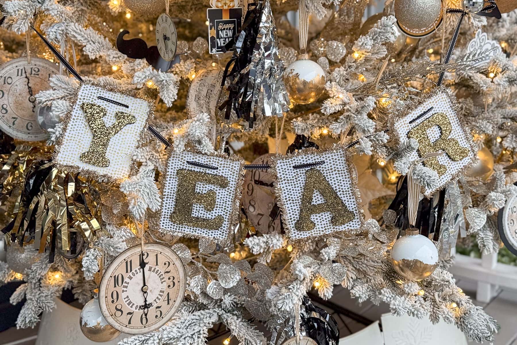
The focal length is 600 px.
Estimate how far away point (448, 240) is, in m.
1.118
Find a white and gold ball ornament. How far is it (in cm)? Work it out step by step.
Location: (414, 256)
Endpoints: (405, 229), (423, 279)
Span in the image = √((423 − 405)² + (279 − 229)²) = 53 px
Physical span ≈ 8.6 cm
Depth = focal length × physical span / span in the image = 600 × 8.6 / 53 = 97.4 cm
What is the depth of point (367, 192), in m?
1.200
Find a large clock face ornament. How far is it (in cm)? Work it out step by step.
Location: (142, 289)
Endpoints: (113, 326), (172, 251)
Span in the image = √((172 − 113)² + (326 − 251)²) = 95 px
Physical span ≈ 15.6 cm
Depth = focal length × physical span / span in the image = 600 × 15.6 / 95 = 98.5 cm
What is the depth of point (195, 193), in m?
1.000
